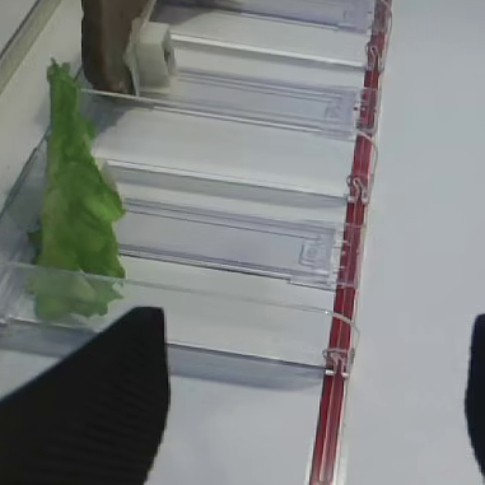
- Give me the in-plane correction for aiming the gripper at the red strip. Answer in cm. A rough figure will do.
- right 0 centimetres, down 12 centimetres
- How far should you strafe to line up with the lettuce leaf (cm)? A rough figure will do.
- left 11 centimetres
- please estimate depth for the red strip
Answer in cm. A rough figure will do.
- 29 centimetres
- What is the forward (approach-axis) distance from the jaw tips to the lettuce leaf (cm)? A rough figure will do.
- 14 centimetres
